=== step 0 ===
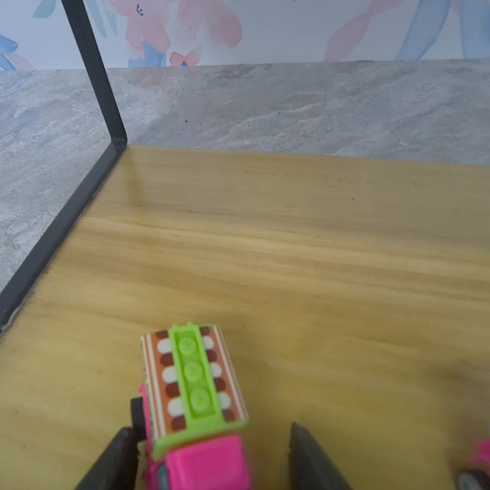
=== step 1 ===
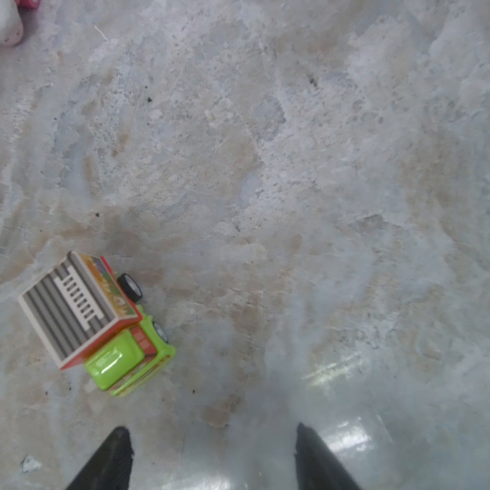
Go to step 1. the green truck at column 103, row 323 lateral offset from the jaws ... left: 3.7 centimeters
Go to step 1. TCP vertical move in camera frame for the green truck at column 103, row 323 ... up
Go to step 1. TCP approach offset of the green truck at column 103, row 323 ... 2.6 centimeters
